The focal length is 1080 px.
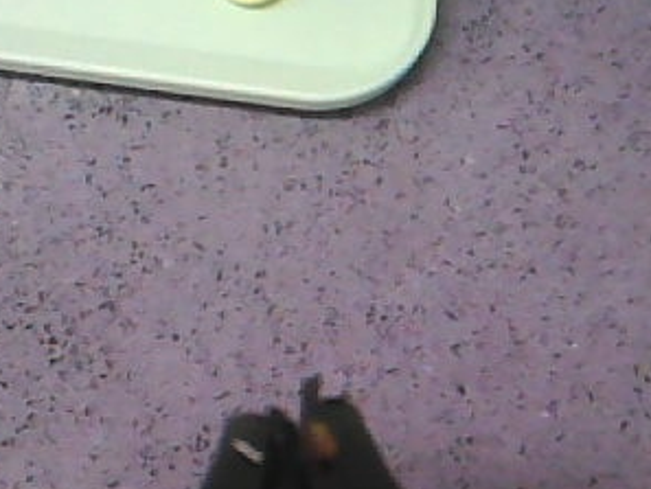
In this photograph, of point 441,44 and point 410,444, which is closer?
point 410,444

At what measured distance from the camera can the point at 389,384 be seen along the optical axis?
0.280 meters

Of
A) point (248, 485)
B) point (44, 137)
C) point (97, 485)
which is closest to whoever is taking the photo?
point (248, 485)

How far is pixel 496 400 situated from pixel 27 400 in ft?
0.391

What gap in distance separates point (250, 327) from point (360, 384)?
3.2 centimetres

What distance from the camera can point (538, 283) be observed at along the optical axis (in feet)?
0.960

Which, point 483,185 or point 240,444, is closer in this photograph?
point 240,444

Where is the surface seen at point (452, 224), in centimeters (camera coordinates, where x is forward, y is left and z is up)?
(29.8, -3.5, 0.5)

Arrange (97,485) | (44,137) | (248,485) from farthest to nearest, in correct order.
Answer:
(44,137) > (97,485) > (248,485)

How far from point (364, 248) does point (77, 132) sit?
8.8cm

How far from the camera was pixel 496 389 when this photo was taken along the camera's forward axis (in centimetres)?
28.1

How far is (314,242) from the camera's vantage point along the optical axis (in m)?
0.294

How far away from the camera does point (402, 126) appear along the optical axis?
0.308 metres

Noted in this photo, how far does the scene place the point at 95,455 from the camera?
26.9cm

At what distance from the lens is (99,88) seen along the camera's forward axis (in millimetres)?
308

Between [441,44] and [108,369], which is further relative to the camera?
[441,44]

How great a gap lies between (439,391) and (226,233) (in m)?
0.070

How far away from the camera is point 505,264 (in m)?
0.294

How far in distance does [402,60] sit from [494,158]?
0.125 feet

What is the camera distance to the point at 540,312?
29.0 centimetres

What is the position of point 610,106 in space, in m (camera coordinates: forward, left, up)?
(0.315, -0.082, 0.040)

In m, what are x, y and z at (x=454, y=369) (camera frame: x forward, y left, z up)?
(0.282, -0.033, -0.032)

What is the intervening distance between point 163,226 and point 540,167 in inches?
4.20
